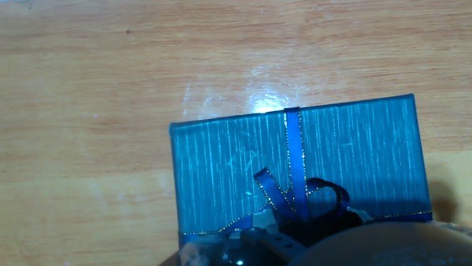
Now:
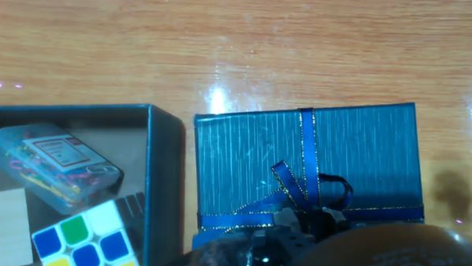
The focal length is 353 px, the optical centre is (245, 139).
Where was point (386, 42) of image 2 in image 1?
out of view
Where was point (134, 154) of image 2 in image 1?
hidden
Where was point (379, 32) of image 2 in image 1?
out of view
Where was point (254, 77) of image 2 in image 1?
[450, 72]
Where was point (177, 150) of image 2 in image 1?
hidden
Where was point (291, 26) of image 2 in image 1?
out of view
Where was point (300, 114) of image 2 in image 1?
moved
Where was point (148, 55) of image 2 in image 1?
[339, 63]
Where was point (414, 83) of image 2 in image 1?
out of view
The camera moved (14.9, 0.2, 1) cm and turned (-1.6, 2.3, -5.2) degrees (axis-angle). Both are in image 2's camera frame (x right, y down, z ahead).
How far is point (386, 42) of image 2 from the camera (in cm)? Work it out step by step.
Match in image 1: out of view, so can't triangulate
Estimated depth ~ 27.5 cm
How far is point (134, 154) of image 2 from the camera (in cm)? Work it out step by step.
Match in image 1: hidden, so can't triangulate
Estimated depth ~ 27.5 cm
